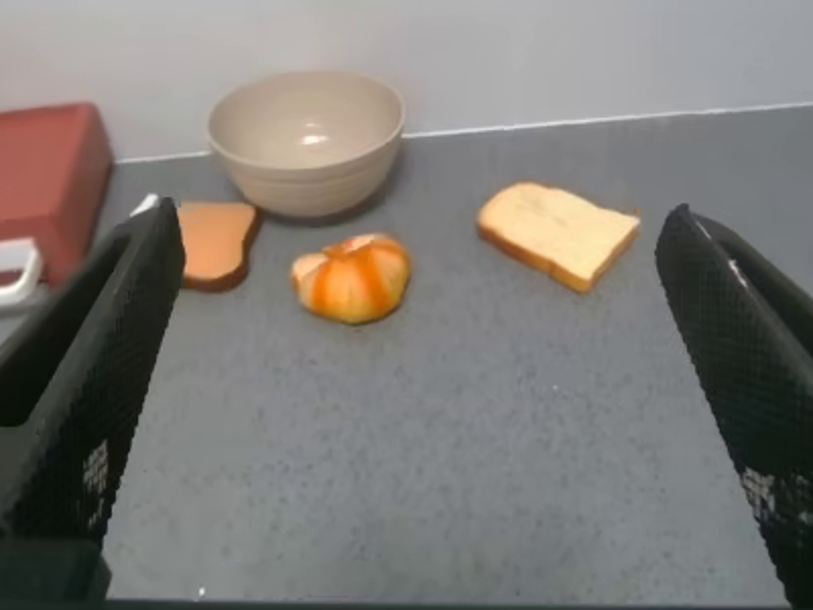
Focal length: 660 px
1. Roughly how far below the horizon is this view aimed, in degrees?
45
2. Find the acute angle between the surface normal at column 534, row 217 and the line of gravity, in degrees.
0
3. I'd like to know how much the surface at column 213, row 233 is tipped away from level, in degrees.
0
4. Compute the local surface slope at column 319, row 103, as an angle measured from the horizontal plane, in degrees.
59
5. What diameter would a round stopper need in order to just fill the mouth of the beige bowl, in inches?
7
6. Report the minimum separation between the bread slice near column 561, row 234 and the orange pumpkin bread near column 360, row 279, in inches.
4
